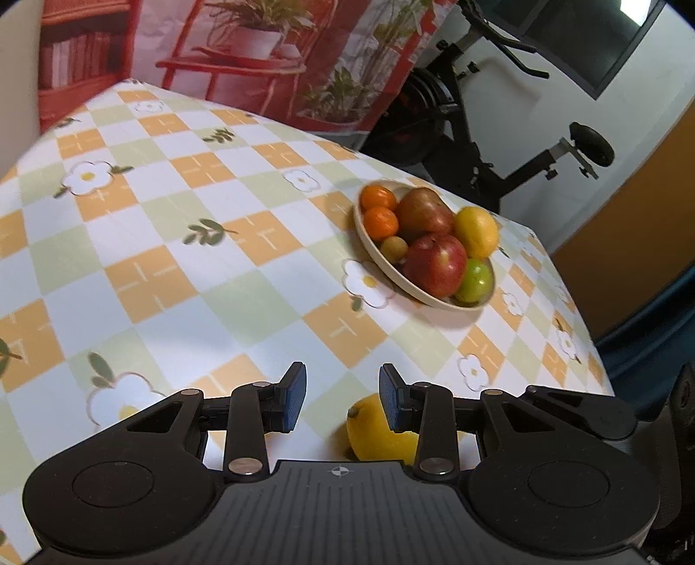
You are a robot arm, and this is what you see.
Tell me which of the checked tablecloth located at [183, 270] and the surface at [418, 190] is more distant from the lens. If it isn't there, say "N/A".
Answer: surface at [418, 190]
